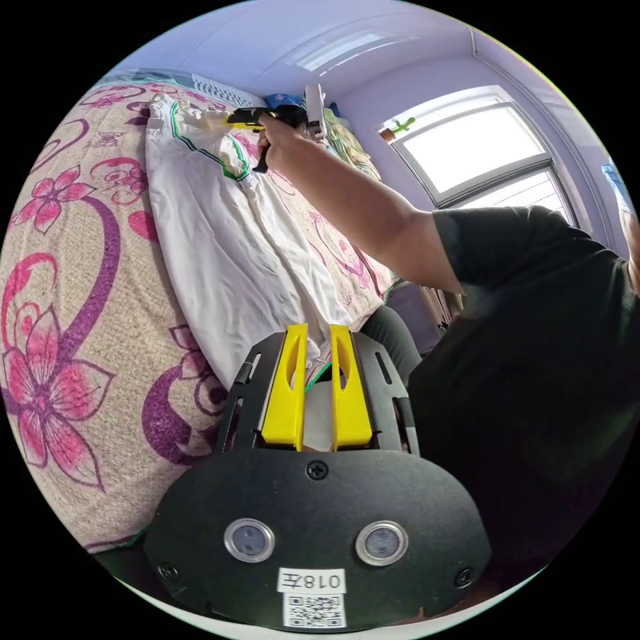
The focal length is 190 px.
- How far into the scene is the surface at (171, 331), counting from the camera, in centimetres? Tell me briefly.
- 15.8 cm.
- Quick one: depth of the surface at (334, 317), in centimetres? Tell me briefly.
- About 41.8 cm from the camera.
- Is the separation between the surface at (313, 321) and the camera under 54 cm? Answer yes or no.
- yes
